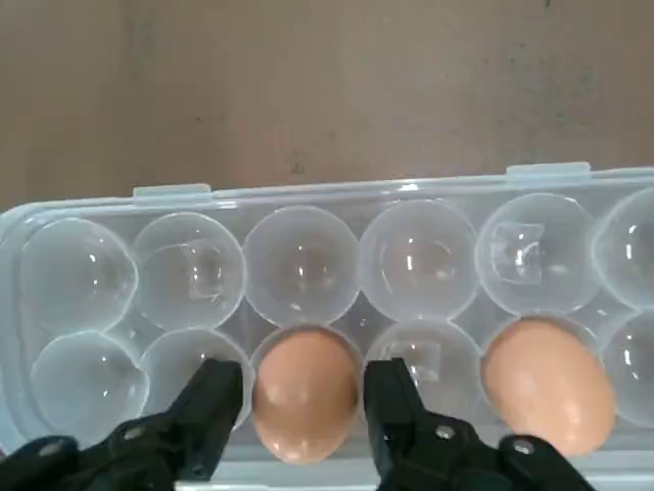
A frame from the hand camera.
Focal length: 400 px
How much distance separates the camera from the point at [577, 186]?
A. 295 mm
B. 149 mm
C. 210 mm
D. 416 mm
Answer: B
distance from camera to the point at [410, 165]?
A. 667 mm
B. 183 mm
C. 1274 mm
D. 349 mm
Answer: B
Find the depth of the point at [20, 118].
A. 347 mm
B. 189 mm
Answer: B
Estimate the camera's range to the point at [503, 138].
A. 87 mm
B. 376 mm
C. 181 mm
D. 42 mm
Answer: C
Between the point at [51, 50] and the point at [410, 165], what's the distance?
A. 299 mm
B. 179 mm
C. 502 mm
D. 107 mm
Answer: B
